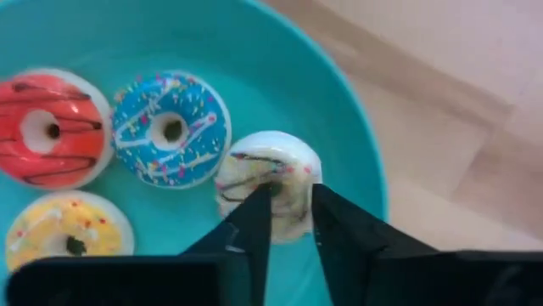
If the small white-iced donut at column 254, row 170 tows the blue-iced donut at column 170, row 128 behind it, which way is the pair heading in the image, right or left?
Right.

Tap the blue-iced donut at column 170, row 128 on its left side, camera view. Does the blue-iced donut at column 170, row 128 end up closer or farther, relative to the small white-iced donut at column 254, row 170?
Closer.

